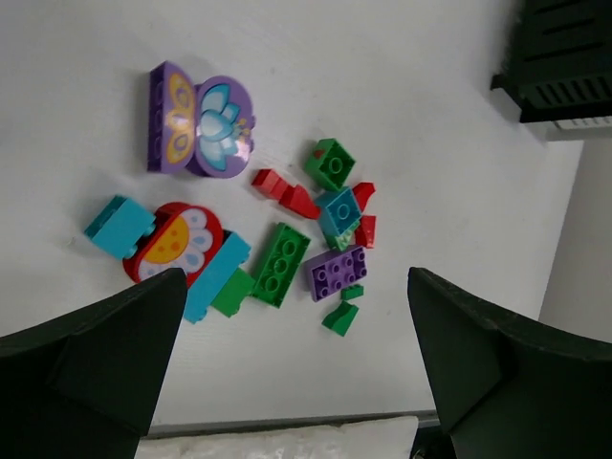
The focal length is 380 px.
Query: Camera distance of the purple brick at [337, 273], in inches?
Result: Approximately 12.8 inches.
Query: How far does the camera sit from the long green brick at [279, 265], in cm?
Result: Estimated at 30.7 centimeters.
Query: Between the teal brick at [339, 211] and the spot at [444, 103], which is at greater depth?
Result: The spot at [444, 103] is further away.
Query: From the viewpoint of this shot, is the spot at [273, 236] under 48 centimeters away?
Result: yes
